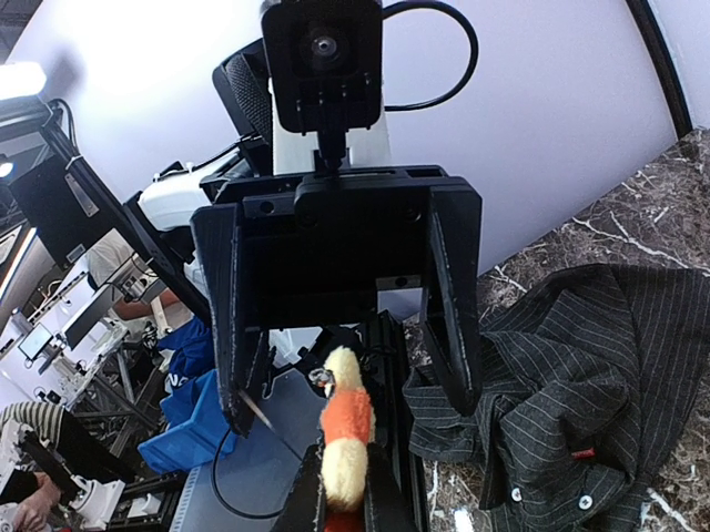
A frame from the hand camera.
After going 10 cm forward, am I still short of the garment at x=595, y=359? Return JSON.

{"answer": true}

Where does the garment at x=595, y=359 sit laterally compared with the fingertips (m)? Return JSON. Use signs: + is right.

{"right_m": 0.227}

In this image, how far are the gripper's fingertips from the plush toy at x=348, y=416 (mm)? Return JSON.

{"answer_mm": 20}

